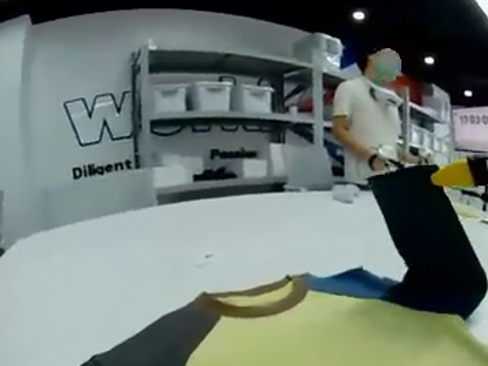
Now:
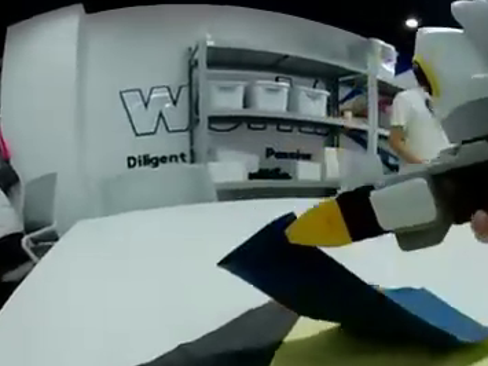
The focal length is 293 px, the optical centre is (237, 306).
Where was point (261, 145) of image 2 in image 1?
[206, 146]
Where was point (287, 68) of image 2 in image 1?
[231, 67]
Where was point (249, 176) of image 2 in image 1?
[194, 178]
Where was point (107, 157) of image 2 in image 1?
[53, 170]
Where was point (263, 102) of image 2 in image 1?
[206, 103]
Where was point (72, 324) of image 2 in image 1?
[0, 343]
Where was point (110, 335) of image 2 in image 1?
[33, 351]
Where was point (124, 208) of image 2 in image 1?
[65, 220]
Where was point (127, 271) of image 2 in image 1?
[56, 284]
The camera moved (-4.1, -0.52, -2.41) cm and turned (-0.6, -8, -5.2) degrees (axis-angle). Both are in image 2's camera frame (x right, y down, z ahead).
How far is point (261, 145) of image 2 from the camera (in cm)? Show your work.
Match in image 1: (206, 146)
Lens distortion: too large to triangulate
Depth by eye ≈ 249.5 cm
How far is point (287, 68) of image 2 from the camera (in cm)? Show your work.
Match in image 1: (231, 67)
Lens distortion: too large to triangulate
Depth by eye ≈ 200.4 cm
